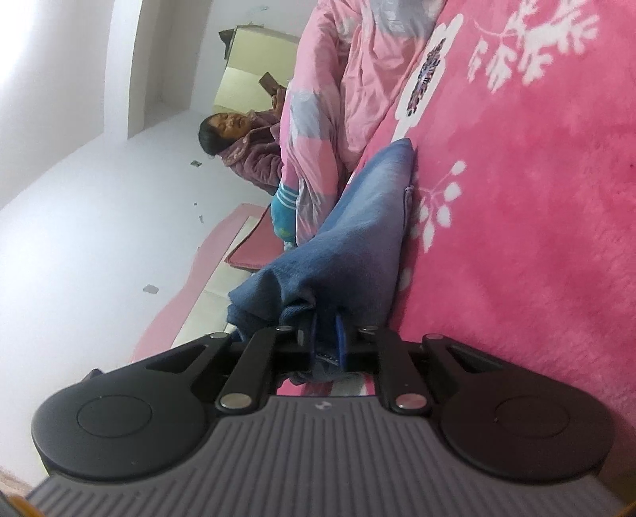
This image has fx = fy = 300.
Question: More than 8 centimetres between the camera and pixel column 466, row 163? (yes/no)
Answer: Yes

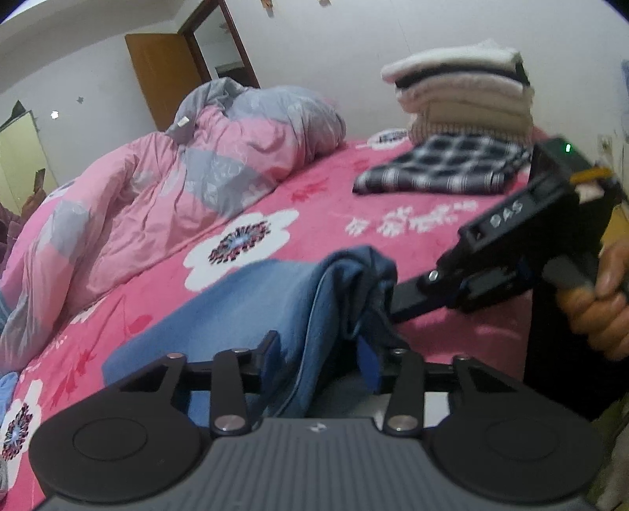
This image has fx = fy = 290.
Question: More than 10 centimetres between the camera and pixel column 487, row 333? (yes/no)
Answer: Yes

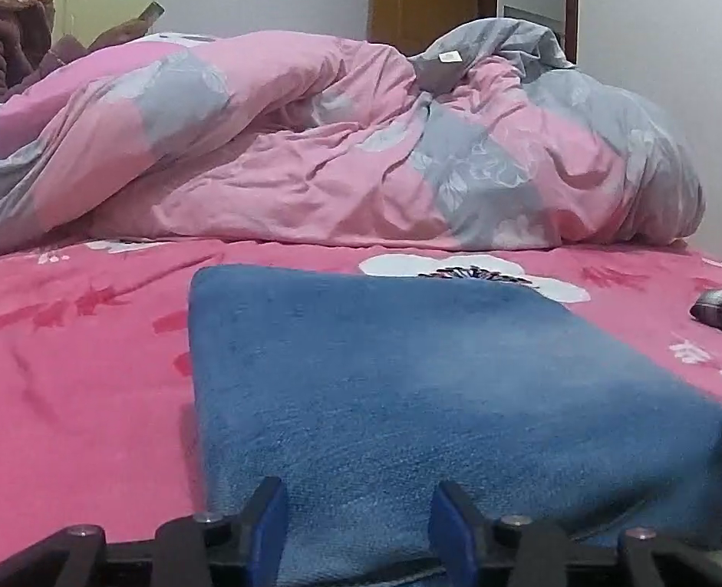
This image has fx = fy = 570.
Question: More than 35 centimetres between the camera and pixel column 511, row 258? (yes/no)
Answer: Yes

